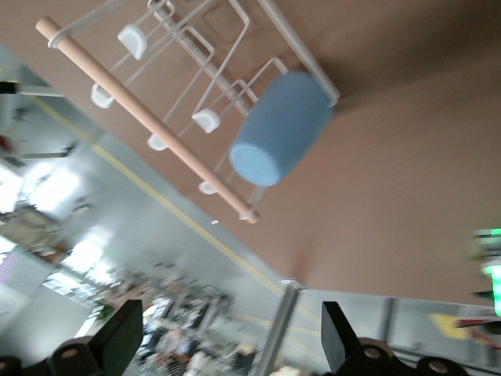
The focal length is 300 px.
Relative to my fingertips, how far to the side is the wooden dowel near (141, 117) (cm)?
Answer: left: 8.9 cm
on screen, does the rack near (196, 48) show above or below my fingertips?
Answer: above
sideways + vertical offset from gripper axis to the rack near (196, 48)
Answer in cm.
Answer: left: 6.3 cm and up: 22.7 cm
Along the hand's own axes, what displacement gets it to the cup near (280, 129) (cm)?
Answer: right: 3.5 cm, up: 10.8 cm and forward: 12.4 cm
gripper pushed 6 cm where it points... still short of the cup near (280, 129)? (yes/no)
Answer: yes
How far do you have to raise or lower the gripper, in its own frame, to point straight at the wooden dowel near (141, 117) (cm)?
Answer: up: 11.8 cm
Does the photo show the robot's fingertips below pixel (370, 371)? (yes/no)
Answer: no
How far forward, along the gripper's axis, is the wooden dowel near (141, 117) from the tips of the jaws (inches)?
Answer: 4.5 in
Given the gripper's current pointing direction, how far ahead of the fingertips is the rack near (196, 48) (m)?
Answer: 0.250 m
